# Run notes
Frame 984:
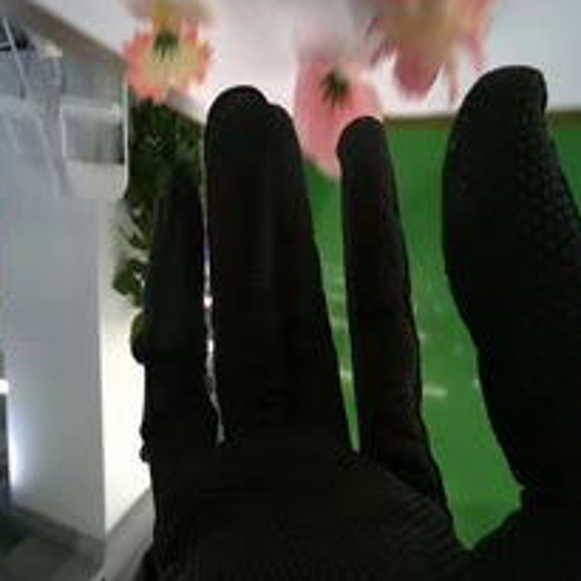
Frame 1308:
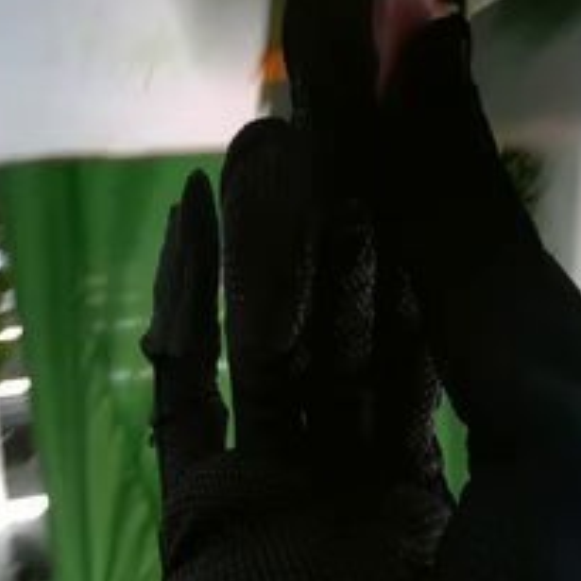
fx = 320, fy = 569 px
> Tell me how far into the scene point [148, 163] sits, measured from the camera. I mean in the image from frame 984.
Along the camera's viewing axis, point [148, 163] is 2.80m out.
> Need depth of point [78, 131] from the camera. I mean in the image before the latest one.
Judging by eye, point [78, 131] is 2.43m from the camera.
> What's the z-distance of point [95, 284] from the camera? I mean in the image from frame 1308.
The range from the camera to point [95, 284] is 1.24m.
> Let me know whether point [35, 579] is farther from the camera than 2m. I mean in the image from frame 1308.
yes
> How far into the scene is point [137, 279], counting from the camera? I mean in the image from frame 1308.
The depth of point [137, 279] is 1.27m.
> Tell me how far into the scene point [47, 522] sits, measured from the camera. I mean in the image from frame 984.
The distance between the lens and point [47, 522] is 2.93m.
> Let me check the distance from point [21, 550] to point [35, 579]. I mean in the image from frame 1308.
A straight line from point [21, 550] to point [35, 579] would be 0.20m long.
